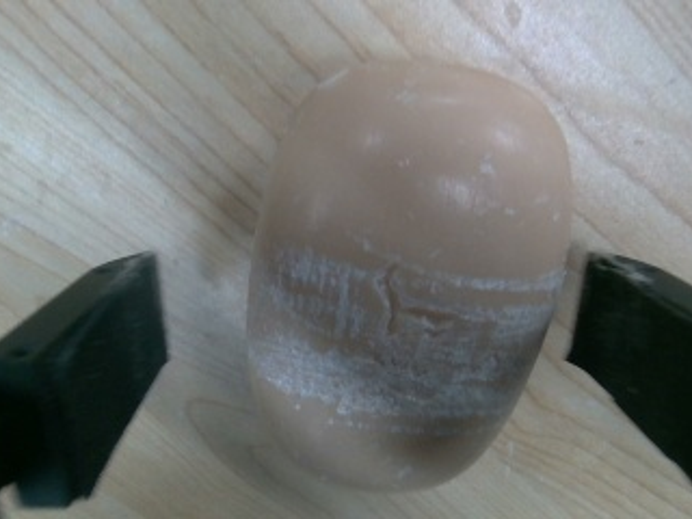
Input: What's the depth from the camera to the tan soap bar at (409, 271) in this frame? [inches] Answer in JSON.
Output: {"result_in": 2.9}
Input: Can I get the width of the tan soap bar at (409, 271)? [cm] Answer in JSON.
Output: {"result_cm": 5.2}
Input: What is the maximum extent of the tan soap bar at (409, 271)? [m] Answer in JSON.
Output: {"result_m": 0.076}
